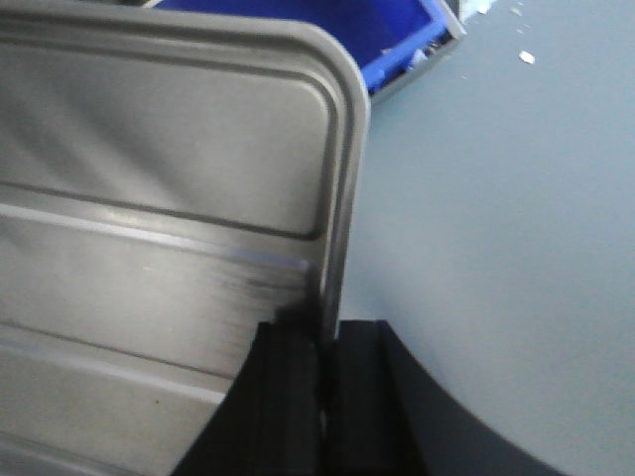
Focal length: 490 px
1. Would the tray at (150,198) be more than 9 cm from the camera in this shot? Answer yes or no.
Yes.
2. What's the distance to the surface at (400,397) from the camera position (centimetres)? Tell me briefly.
Roughly 8 cm.
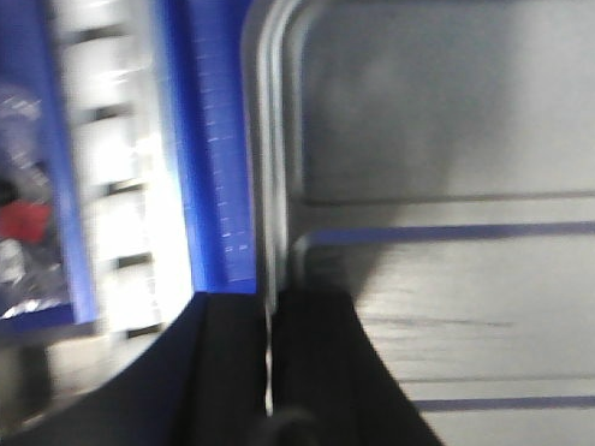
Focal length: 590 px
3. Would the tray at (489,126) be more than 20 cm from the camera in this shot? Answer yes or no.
No.
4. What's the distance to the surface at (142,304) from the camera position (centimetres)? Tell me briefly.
Roughly 26 cm.
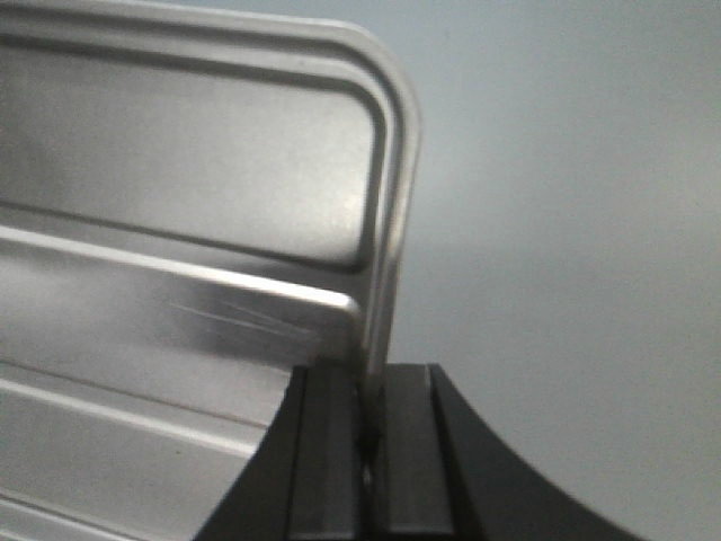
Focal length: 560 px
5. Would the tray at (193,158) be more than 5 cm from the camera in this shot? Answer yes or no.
Yes.
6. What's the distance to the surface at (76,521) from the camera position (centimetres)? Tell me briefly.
Roughly 15 cm.
